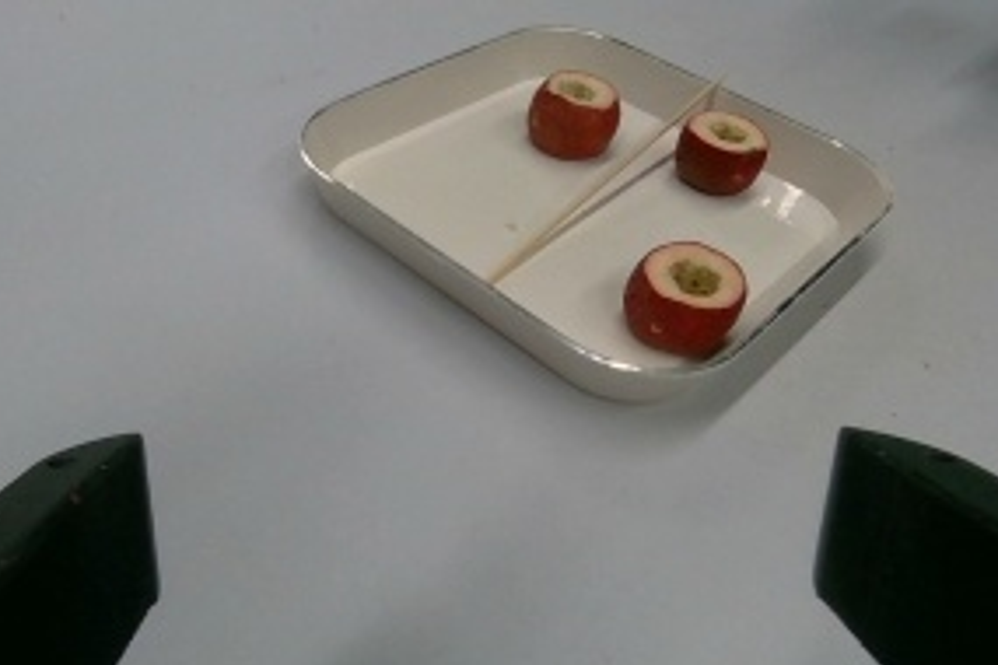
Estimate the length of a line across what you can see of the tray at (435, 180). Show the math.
Physical size ≈ 15.5 cm
Edge pixels: (413, 70), (806, 327)
Size in pixels = sqrt((806 - 413)^2 + (327 - 70)^2) = 470 px
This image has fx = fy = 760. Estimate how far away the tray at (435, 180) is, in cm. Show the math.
Depth = focal length * physical size / size in pixels = 760 * 15.5 / 470 = 25.1 cm
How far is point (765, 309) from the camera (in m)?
0.220
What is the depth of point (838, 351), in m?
0.215
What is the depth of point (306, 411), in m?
0.187
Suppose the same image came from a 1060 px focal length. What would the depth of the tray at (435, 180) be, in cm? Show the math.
Depth = focal length * physical size / size in pixels = 1060 * 15.5 / 470 = 35.0 cm
